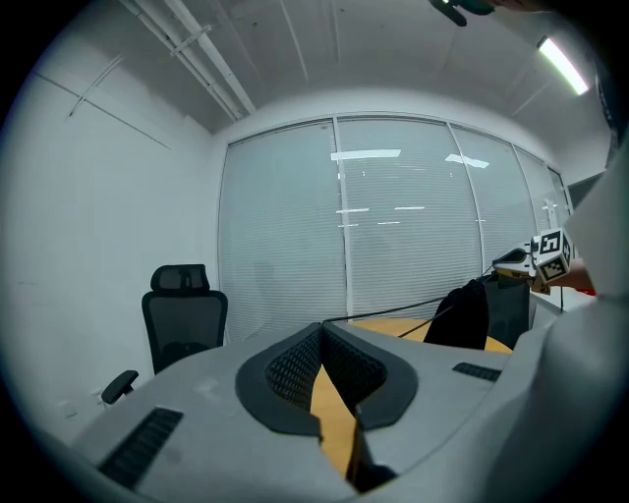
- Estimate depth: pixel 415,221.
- Depth: 89.1 centimeters.
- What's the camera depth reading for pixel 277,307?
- 104.2 centimeters from the camera.
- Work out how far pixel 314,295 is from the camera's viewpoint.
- Close to 99.8 centimeters.
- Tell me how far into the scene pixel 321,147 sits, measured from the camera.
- It's about 103.6 centimeters away.
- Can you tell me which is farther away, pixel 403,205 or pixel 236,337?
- My answer is pixel 236,337.
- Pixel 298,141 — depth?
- Close to 107.3 centimeters.
